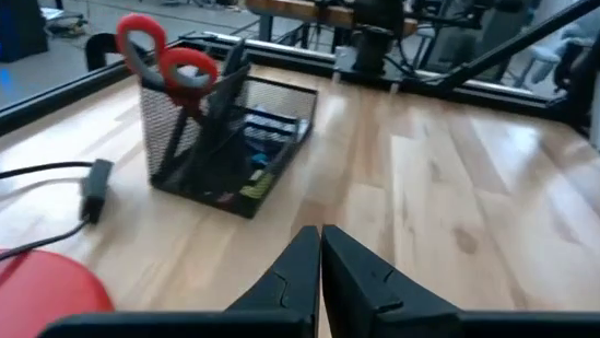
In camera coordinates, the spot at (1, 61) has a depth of 2725 mm.
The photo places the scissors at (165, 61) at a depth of 239 mm.
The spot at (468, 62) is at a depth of 654 mm.
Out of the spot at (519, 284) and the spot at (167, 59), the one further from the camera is the spot at (519, 284).
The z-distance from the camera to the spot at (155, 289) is 231 mm.
